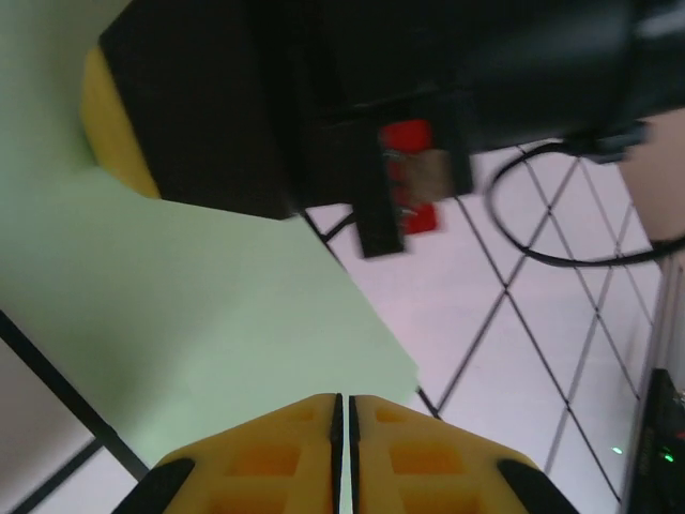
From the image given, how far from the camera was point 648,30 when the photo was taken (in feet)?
0.240

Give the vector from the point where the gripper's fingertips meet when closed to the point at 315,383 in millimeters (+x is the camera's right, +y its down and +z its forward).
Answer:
(-11, 13, 67)

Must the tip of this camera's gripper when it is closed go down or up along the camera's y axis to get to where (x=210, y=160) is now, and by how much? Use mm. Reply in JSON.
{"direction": "up", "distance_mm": 56}

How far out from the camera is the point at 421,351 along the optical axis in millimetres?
202

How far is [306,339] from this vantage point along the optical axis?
162 millimetres

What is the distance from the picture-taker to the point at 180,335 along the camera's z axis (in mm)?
132

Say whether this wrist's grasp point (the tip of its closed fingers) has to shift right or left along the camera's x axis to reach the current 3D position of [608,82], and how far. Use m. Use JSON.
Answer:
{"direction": "right", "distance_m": 0.049}

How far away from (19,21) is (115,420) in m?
0.115

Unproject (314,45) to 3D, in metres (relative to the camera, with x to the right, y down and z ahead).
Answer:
(-0.004, -0.036, 0.070)

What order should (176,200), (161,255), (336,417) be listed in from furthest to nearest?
(161,255) > (176,200) > (336,417)

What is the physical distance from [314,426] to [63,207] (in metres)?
0.096

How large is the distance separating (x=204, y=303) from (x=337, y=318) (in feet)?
0.184

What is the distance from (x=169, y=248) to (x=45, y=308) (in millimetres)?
37

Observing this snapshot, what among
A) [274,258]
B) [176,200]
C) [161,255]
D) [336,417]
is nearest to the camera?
[336,417]

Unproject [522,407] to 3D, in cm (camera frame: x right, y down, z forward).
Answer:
(10.8, 8.8, 25.0)

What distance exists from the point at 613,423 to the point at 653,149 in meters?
0.343

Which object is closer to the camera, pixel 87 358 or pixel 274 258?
pixel 87 358

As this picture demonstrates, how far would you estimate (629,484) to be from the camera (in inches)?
12.84

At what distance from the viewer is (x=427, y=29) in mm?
59

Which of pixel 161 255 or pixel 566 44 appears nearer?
pixel 566 44

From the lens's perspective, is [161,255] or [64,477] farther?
[161,255]

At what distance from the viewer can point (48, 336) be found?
0.363ft

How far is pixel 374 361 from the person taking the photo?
182mm

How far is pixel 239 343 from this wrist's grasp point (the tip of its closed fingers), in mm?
62

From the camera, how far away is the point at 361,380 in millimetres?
176

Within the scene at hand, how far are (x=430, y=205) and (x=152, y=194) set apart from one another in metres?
0.068

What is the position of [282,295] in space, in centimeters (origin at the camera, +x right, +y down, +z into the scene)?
(-2.2, 1.3, 15.8)
